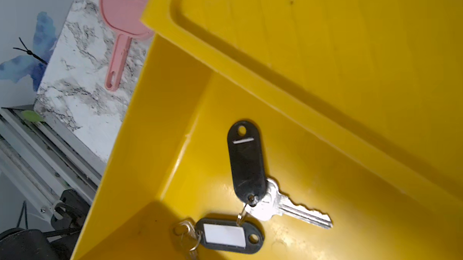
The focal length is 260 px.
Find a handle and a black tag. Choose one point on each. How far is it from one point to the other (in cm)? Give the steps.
Handle: pixel (122, 44), depth ≈ 37.5 cm
Black tag: pixel (244, 138), depth ≈ 15.9 cm
Difference across the image ≈ 22.0 cm
Depth difference = 37.5 − 15.9 = 21.6 cm
Distance = √(difference across the image² + depth difference²) = √(22.0² + 21.6²) = 30.8 cm
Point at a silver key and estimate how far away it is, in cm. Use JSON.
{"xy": [275, 205], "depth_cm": 15.7}
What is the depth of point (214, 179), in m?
0.173
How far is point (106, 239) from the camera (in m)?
0.167
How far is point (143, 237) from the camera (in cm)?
18.5
